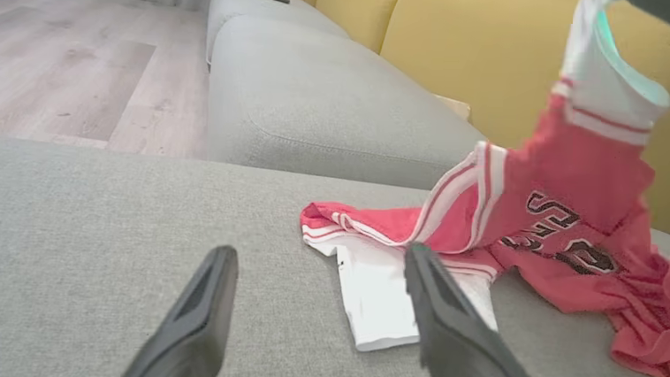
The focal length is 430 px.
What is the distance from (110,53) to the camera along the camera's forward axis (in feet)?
6.273

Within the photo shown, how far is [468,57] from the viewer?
45.92 inches

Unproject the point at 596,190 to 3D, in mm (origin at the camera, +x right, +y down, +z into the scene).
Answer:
(192, 2, 323)

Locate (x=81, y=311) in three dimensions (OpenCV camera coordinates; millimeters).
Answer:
(-137, 66, 223)

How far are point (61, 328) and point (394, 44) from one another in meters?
1.563

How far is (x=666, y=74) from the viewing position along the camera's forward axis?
0.704 m

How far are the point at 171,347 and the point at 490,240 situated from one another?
30.6cm

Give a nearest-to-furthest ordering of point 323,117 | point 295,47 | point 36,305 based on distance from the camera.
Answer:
point 36,305, point 323,117, point 295,47

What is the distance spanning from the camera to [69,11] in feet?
7.865

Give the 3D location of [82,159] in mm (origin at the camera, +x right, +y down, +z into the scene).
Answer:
(-229, -26, 384)

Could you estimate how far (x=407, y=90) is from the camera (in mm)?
1051

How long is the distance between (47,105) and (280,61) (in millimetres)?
823

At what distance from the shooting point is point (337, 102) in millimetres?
793

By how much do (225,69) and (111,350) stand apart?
36.33 inches

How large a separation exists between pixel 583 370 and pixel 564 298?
0.196 feet

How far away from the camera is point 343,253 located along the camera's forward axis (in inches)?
12.14

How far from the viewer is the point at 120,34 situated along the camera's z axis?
225.8 centimetres

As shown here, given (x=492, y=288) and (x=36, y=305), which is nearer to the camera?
(x=36, y=305)

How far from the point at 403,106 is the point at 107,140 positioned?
0.833 m

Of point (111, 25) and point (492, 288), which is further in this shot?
point (111, 25)

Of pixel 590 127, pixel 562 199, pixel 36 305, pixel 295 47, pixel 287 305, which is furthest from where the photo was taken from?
pixel 295 47

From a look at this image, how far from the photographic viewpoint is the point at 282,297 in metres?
0.271

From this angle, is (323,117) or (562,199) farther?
(323,117)
